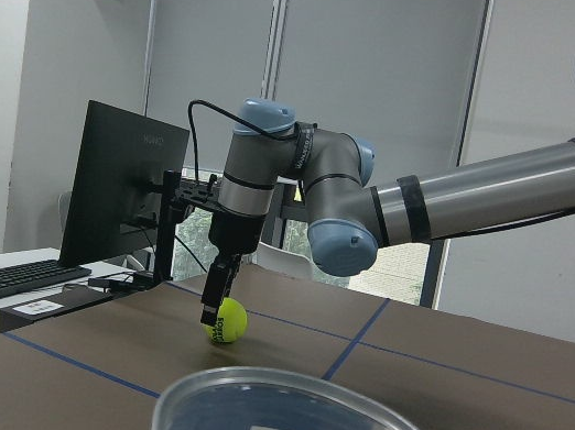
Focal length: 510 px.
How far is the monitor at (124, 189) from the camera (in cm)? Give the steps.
Actual span ~ 31.2 cm
Edges: (112, 256), (139, 115)
Span in the image = sqrt((139 - 112)**2 + (256 - 115)**2) = 144 px
Distance = focal length * actual span / span in the image = 510 * 31.2 / 144 = 110.5 cm
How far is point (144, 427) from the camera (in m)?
0.510
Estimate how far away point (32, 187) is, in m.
2.279
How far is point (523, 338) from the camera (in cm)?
105.6
